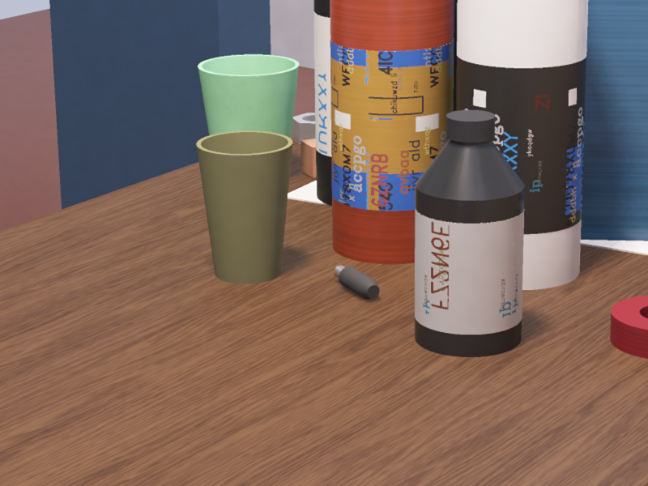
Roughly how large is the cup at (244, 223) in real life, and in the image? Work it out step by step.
Physical span: about 11.0 cm
Edge pixels: (244, 131), (244, 283)
Apparent span = 283 - 131 = 152 px
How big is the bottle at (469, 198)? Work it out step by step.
Physical span: about 15.2 cm
Edge pixels: (466, 356), (471, 110)
Apparent span = sqrt((471 - 466)^2 + (356 - 110)^2) = 246 px
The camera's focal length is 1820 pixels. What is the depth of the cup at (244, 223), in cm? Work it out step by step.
Depth = focal length * physical span / apparent span = 1820 * 11.0 / 152 = 131.7 cm
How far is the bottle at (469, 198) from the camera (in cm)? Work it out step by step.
Depth = focal length * physical span / apparent span = 1820 * 15.2 / 246 = 112.5 cm
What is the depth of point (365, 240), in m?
1.303
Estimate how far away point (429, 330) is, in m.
1.135
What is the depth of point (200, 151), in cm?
124.6
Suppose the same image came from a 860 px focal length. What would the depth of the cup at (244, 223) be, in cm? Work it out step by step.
Depth = focal length * physical span / apparent span = 860 * 11.0 / 152 = 62.2 cm
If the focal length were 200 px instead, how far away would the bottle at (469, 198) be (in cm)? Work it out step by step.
Depth = focal length * physical span / apparent span = 200 * 15.2 / 246 = 12.4 cm
